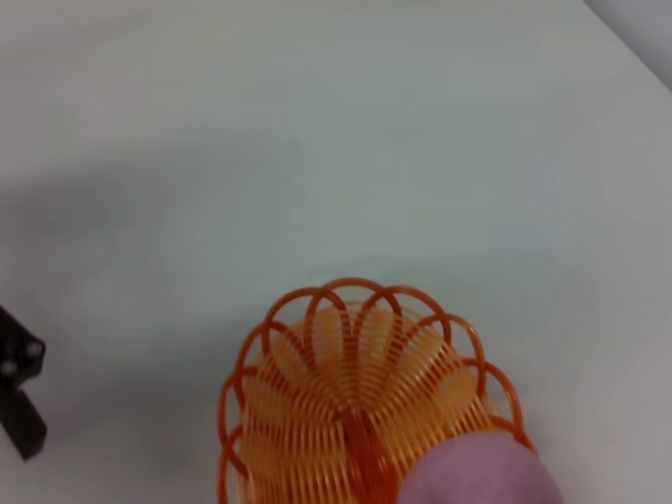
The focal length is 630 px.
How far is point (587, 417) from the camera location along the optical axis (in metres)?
0.301

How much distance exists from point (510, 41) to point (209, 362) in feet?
1.037

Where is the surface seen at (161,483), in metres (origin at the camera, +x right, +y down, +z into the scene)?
(-0.082, 0.103, 0.288)

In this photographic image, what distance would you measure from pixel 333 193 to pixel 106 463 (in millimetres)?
191

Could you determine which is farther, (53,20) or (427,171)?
(53,20)

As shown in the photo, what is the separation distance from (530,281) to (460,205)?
63 mm

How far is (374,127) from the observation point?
16.43 inches

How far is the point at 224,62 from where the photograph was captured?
18.03 inches

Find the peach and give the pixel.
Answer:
(478, 474)

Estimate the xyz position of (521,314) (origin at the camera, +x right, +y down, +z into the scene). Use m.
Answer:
(0.093, 0.032, 0.334)

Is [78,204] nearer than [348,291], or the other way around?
[348,291]

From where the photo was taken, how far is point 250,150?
0.407m

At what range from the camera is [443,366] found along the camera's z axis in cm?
29.1

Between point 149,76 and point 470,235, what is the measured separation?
25.4cm

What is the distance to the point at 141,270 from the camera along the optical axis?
1.167 ft

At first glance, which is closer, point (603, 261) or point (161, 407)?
point (161, 407)

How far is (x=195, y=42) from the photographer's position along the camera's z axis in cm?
47.2

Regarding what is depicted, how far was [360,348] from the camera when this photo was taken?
304 mm
